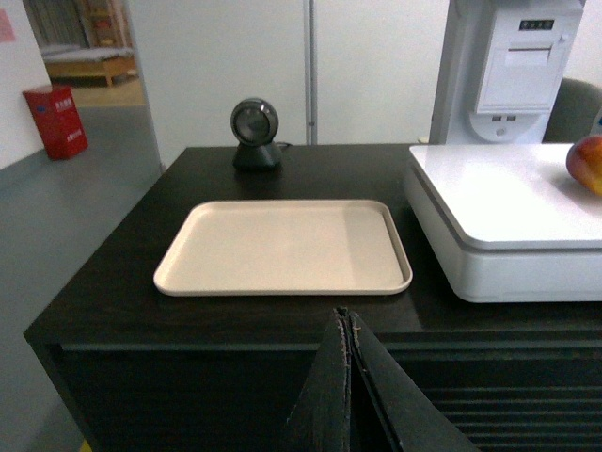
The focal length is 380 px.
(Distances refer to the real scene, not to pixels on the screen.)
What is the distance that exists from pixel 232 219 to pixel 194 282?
6.07 inches

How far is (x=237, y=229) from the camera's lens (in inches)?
21.95

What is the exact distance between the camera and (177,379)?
413mm

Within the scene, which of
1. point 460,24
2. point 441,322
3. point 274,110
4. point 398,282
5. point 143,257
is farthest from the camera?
point 274,110

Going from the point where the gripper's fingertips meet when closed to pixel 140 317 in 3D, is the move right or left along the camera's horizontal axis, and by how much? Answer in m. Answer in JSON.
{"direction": "left", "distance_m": 0.190}

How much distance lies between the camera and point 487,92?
1.921 ft

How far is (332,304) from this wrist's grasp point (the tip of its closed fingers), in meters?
0.320

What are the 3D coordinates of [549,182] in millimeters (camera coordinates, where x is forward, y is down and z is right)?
(465, -64, 295)

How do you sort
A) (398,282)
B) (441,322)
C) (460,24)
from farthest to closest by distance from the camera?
1. (460,24)
2. (398,282)
3. (441,322)

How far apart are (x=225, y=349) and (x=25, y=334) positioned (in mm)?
207

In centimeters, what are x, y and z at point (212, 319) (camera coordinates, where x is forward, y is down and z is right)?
(40.1, 9.1, -10.4)

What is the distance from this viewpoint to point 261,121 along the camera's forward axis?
0.714 m

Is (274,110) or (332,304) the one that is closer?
(332,304)

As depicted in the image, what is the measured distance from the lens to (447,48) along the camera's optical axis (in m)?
0.635

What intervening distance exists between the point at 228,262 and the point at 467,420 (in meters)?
0.340

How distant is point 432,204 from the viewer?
460mm

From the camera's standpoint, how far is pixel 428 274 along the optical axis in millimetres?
451

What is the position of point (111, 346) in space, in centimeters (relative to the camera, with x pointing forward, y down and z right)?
(39.8, 11.8, -20.9)

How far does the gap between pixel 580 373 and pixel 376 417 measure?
1.462 ft

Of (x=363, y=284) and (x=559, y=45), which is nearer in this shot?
(x=363, y=284)

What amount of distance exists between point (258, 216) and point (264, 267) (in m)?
0.137

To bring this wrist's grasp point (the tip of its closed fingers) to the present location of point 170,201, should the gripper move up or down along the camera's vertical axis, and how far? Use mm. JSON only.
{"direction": "up", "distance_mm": 77}

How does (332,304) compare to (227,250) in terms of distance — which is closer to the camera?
(332,304)

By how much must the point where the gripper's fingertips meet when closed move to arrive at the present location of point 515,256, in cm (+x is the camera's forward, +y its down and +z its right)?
(26.0, -0.1, 18.8)

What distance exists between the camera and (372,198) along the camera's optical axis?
24.86 inches

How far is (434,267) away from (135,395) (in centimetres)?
37.7

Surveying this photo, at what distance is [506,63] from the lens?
565mm
